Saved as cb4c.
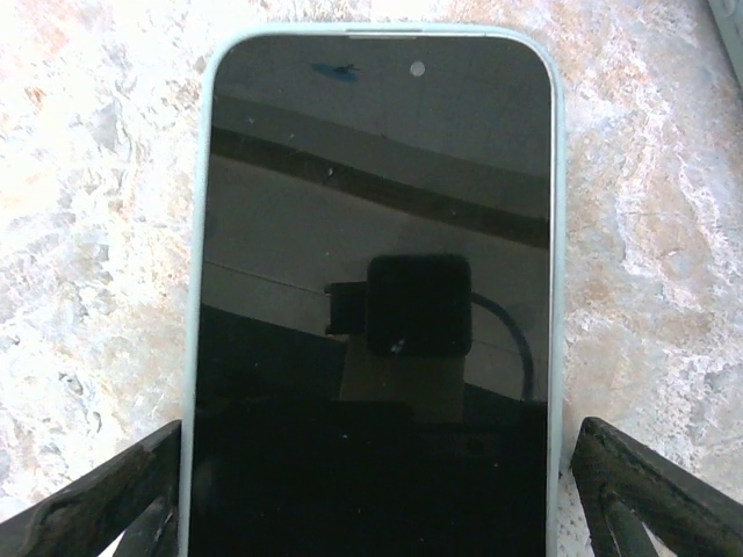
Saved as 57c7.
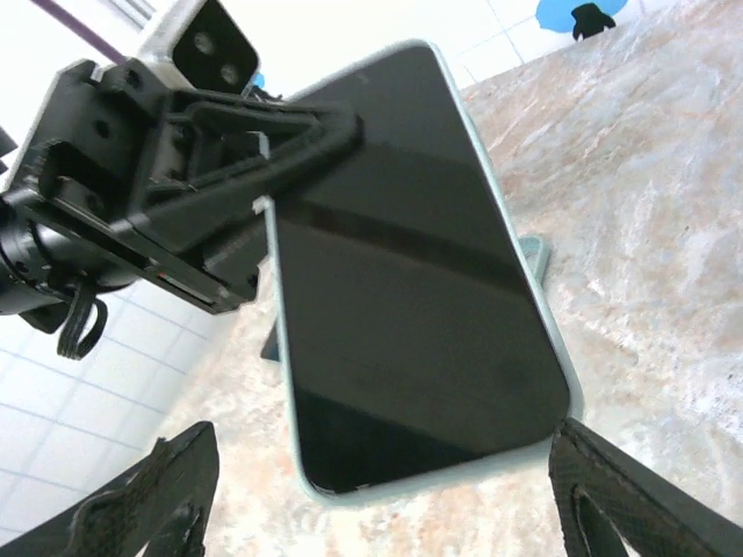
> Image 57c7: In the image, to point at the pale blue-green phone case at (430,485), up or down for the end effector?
Down.
